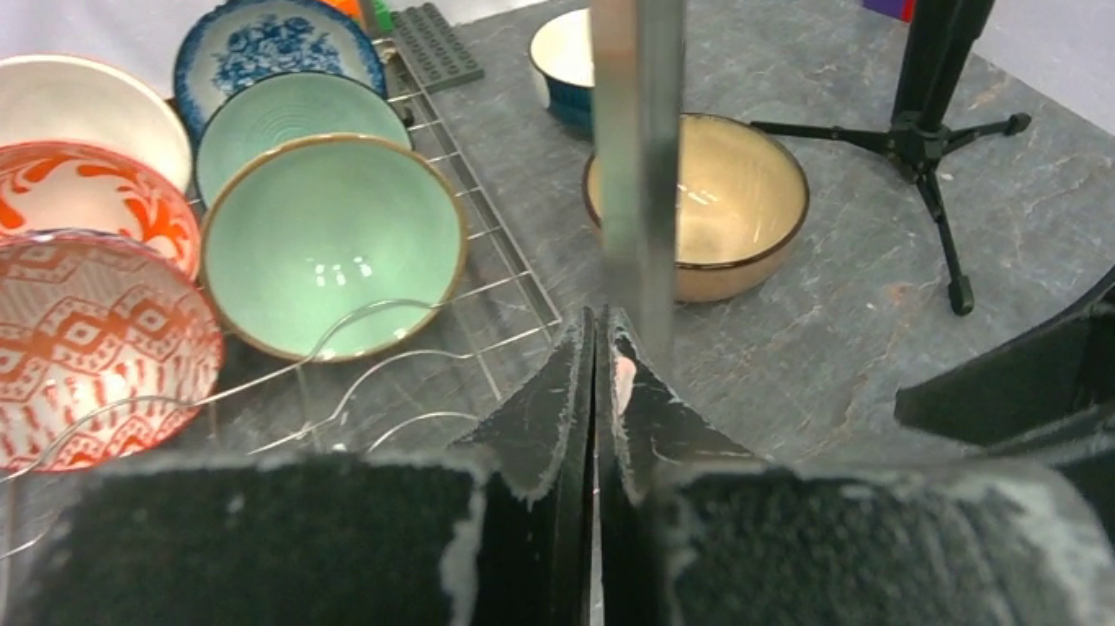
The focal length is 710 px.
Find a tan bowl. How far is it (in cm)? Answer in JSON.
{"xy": [741, 183], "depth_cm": 44.7}
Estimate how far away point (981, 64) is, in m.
0.61
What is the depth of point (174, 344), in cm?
34.3
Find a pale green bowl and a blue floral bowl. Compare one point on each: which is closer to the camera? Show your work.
Pale green bowl: pixel (332, 237), depth ≈ 35.6 cm
Blue floral bowl: pixel (275, 33), depth ≈ 44.6 cm
Compare the depths: 35.6 < 44.6
Closer to the camera: pale green bowl
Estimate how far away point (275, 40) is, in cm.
44.9
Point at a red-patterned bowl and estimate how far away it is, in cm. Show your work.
Location: (62, 344)
Edges: (62, 232), (62, 469)
Apparent size = 469 - 232 = 237 px
Actual size ≈ 10.7 cm
Depth = focal length × actual size / apparent size = 710 × 10.7 / 237 = 32.1 cm
